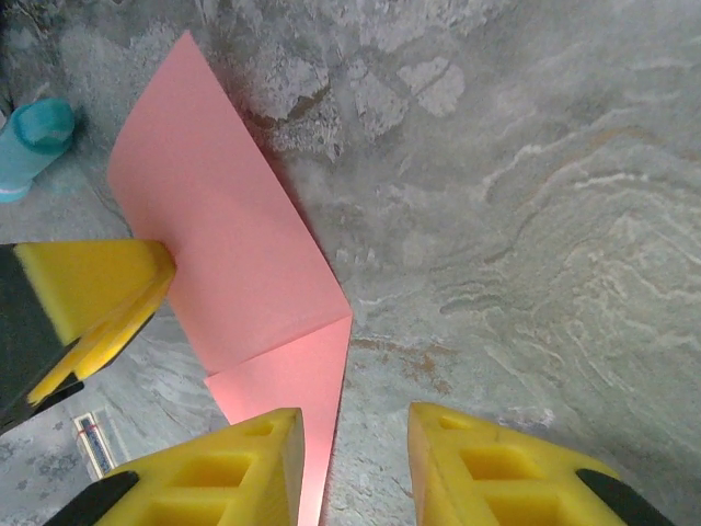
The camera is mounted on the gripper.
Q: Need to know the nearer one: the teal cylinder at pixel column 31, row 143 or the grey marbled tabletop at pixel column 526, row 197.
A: grey marbled tabletop
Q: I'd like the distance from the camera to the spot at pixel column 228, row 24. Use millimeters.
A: 137
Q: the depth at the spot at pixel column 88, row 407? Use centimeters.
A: 52.0
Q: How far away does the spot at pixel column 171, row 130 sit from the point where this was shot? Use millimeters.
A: 159
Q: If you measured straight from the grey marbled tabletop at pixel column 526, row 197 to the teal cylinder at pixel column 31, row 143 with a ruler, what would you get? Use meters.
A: 0.291
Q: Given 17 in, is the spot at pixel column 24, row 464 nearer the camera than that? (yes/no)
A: No.
